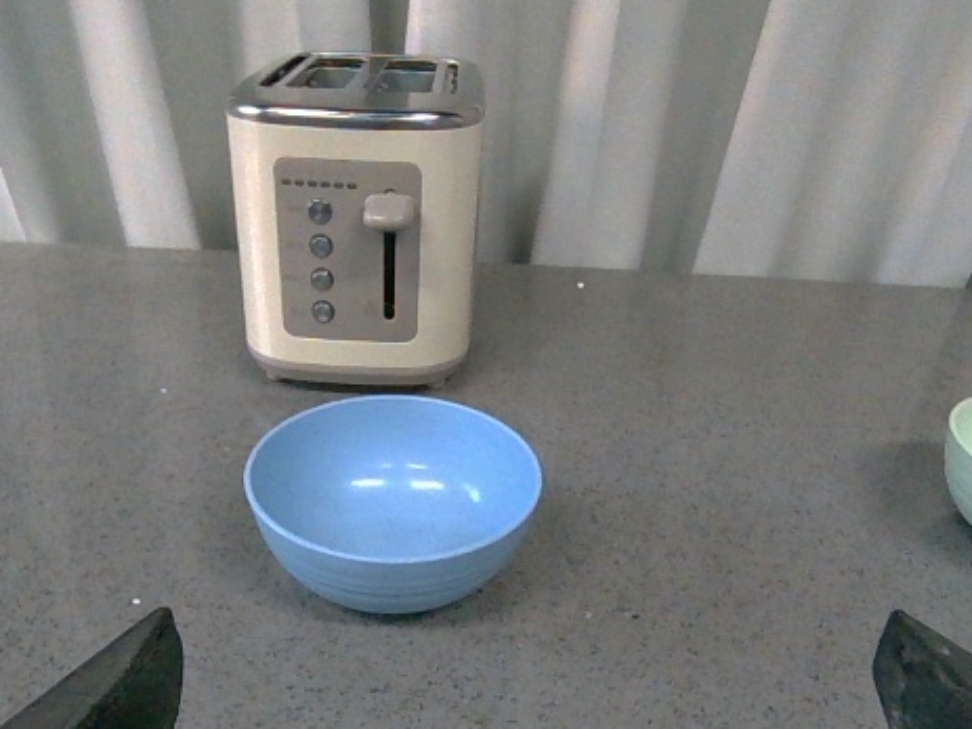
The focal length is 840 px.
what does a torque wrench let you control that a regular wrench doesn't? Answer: How tightly a fastener is turned
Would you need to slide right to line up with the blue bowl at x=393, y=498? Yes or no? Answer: no
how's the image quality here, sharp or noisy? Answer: It's a bit soft and grainy, but the main objects are easy to make out.
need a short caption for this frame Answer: Cream toaster and bowls on a speckled counter
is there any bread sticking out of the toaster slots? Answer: No, none visible
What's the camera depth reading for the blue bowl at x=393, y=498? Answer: around 441 millimeters
